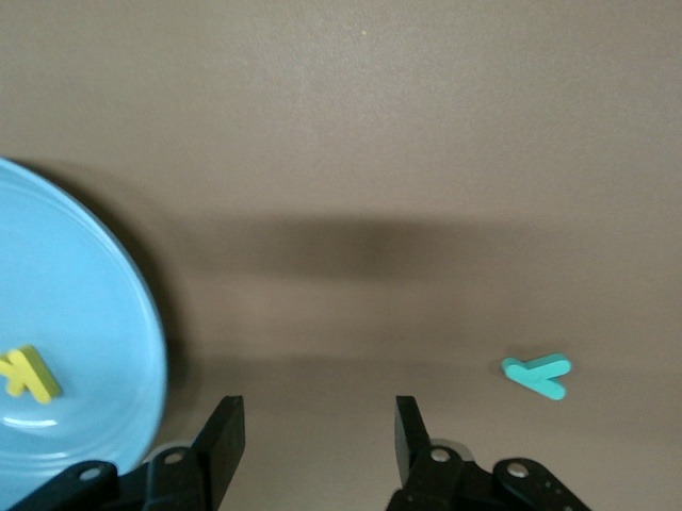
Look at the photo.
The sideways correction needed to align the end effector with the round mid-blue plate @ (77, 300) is 129 mm to the left.
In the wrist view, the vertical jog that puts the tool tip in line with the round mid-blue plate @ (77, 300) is 36 mm up.
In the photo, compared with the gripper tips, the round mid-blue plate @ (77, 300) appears higher.
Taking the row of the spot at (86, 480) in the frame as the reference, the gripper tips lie above it.
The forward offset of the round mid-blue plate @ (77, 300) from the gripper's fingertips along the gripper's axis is 53 mm.
